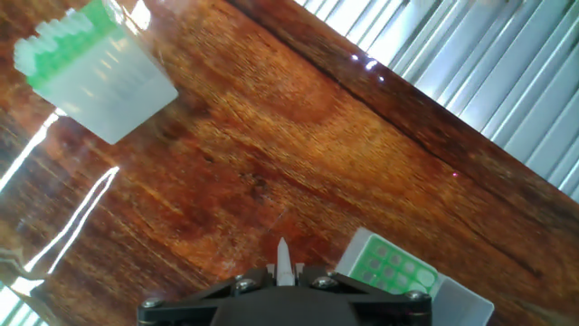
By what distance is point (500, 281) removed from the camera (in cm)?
59.1

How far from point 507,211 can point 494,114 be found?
0.143 meters

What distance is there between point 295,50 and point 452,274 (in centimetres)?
40.4

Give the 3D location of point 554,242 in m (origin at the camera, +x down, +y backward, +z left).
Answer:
(0.120, -0.592, -0.378)

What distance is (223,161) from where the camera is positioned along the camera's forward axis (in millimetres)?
616

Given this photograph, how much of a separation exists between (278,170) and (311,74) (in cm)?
15.4

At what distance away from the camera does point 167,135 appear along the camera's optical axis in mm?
621

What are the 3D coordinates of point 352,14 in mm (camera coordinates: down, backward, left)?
(-219, -623, -91)

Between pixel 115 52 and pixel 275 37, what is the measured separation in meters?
0.233

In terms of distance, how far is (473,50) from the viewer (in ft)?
2.013

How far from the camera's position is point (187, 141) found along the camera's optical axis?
2.032ft

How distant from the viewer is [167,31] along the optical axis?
629mm

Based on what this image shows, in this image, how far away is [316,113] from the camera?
615 millimetres

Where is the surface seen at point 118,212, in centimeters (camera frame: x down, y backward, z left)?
(8.0, -61.7, 26.1)

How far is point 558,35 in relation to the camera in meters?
0.611

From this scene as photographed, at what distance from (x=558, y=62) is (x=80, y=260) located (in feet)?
2.528

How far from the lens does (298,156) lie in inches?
24.10

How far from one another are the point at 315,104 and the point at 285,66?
0.074 meters
